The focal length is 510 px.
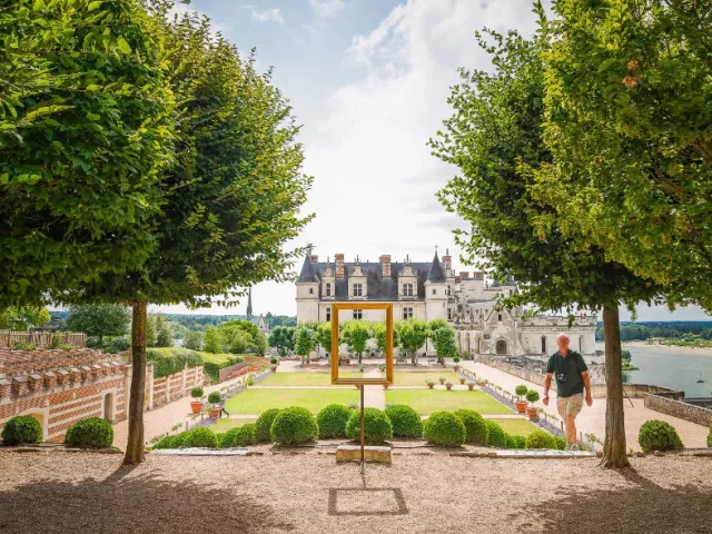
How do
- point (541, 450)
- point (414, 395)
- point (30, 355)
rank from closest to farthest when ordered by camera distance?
1. point (541, 450)
2. point (30, 355)
3. point (414, 395)

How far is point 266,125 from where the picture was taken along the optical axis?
9.57m

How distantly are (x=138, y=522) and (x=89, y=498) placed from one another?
4.50ft

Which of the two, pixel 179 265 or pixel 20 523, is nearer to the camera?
pixel 20 523

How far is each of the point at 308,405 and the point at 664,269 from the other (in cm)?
2145

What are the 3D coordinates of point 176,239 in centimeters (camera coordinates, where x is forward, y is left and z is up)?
(828, 290, 44)

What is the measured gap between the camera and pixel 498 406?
968 inches

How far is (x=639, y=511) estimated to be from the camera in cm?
660

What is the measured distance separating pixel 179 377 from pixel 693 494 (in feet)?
91.4

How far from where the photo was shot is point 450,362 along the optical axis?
54.3 meters

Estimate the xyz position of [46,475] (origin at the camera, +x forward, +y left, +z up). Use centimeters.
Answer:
(830, 502, -338)

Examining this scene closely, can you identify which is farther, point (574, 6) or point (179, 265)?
point (179, 265)

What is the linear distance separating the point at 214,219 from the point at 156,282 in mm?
1685

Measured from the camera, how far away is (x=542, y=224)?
24.0 ft

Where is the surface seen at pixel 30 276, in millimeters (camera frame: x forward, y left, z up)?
(6375, 4050, -118)

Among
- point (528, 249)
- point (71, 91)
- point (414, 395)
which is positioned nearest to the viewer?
point (71, 91)

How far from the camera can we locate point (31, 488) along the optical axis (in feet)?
24.8

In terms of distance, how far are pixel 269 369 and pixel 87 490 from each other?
3706cm

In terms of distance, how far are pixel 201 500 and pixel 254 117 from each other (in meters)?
6.44

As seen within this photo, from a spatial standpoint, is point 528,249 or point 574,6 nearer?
point 574,6

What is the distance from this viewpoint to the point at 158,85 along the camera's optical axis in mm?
6195

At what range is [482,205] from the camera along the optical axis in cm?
891

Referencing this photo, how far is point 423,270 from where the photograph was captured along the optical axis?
210 ft
